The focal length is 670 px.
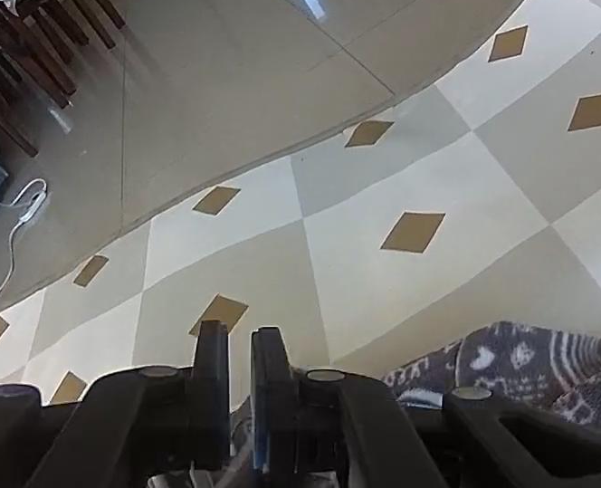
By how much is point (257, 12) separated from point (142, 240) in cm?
151.3

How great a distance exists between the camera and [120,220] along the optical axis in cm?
140.7

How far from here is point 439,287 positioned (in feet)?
1.456

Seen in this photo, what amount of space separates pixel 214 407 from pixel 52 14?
3124 millimetres

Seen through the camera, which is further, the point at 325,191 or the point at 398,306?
the point at 325,191

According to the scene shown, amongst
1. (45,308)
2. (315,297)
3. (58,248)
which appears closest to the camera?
(315,297)

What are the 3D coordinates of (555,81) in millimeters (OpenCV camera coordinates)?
(222, -134, 542)

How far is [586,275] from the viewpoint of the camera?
0.349 metres

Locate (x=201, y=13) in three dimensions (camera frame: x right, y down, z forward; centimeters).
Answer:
(-36.6, -86.7, 242.3)

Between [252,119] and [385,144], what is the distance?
85.4cm

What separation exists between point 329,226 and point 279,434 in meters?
0.489

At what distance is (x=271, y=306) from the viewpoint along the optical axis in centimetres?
52.9

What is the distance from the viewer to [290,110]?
4.497 ft

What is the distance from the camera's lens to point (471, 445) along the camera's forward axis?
8.0cm

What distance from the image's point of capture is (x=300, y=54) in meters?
1.570

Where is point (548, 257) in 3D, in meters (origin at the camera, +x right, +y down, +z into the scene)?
(0.148, 0.010, 0.383)

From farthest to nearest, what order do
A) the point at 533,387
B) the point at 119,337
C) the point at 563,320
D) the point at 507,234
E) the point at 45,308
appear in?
the point at 45,308
the point at 119,337
the point at 507,234
the point at 563,320
the point at 533,387

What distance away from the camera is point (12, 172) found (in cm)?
211.7

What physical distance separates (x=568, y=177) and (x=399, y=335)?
161 mm

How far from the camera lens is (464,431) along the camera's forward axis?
0.271 feet

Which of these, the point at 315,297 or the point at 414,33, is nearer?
the point at 315,297

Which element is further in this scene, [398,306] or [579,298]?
[398,306]

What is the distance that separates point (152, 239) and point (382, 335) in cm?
34.0
